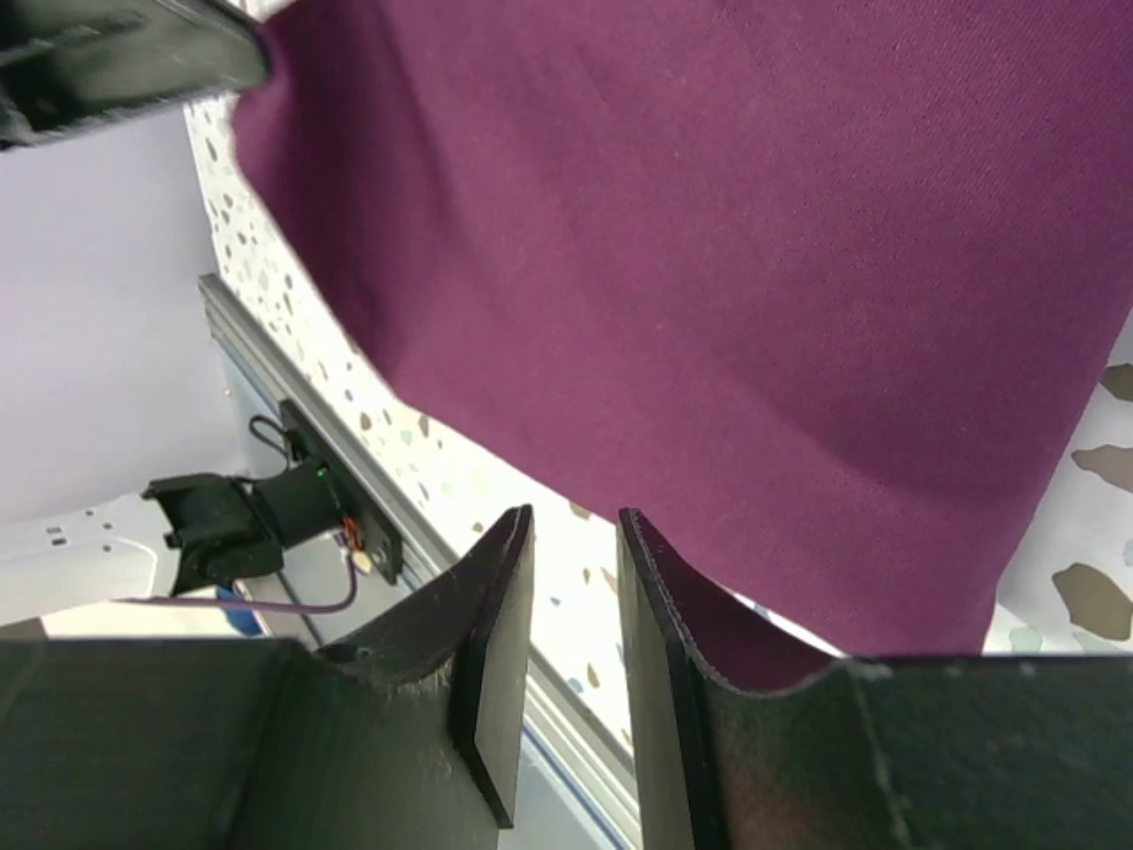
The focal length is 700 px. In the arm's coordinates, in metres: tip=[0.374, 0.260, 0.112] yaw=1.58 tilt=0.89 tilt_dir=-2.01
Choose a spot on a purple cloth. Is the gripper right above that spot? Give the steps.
Purple cloth: pixel (769, 273)
Spot straight below the gripper: (735, 431)
Gap right in the picture ≈ 0.004 m
Gap up in the picture ≈ 0.044 m
Picture right, in the arm's axes = (cos(yaw), sin(yaw)) = (cos(1.58), sin(1.58)) = (-0.009, 1.000)
Picture up, in the arm's axes = (-sin(yaw), cos(yaw)) = (-1.000, -0.009)
Move = gap right × picture right + gap up × picture up = 0.004 × (-0.009, 1.000) + 0.044 × (-1.000, -0.009) = (-0.044, 0.004) m
Target = tip + move = (0.374, 0.260) + (-0.044, 0.004) = (0.330, 0.264) m
Distance to move = √((-0.044)² + 0.004²) = 0.044 m
Lined up (within 0.02 m)? 0.044 ≥ 0.02, so no
